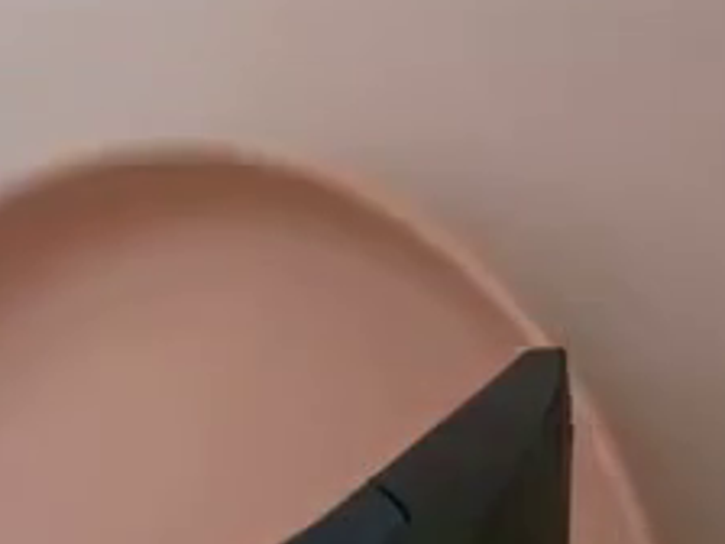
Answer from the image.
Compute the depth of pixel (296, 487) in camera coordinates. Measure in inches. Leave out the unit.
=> 7.3
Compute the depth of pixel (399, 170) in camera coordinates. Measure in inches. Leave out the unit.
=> 7.5
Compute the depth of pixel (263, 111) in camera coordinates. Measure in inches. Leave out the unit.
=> 8.3
